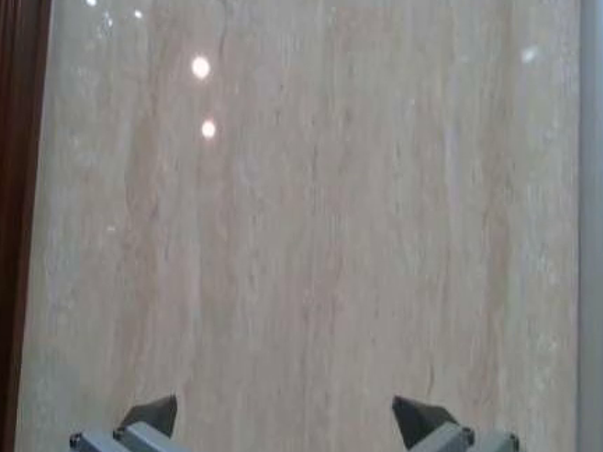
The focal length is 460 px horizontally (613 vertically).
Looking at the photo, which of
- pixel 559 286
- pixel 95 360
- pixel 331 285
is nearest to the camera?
pixel 95 360

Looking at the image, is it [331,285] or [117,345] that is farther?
[331,285]

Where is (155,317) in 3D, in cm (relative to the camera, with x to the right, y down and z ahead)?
(-13.0, 6.1, 38.6)

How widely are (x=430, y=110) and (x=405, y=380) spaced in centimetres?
19.7

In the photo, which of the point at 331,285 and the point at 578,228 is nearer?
the point at 331,285

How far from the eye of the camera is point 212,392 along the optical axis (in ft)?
1.277

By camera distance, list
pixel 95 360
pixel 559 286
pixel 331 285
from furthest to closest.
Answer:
pixel 559 286 > pixel 331 285 > pixel 95 360

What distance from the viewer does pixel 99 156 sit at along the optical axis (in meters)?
0.390

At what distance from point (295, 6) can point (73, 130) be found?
0.734ft

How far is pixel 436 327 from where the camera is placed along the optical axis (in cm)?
43.6

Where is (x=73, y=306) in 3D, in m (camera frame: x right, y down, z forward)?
(-0.199, 0.052, 0.373)

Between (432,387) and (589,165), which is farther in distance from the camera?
(589,165)

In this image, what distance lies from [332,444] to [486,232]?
8.46 inches

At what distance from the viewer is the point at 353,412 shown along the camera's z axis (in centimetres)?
41.3

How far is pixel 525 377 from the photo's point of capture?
449 millimetres

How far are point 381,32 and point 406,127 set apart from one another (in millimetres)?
74

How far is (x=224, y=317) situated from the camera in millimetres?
398

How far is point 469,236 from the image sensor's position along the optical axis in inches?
17.80

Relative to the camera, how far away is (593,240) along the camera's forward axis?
46.2 cm

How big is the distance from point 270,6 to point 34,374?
329mm

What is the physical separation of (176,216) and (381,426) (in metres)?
0.237

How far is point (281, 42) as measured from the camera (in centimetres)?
43.4

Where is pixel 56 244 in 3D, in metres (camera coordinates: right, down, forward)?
(-0.215, 0.012, 0.376)
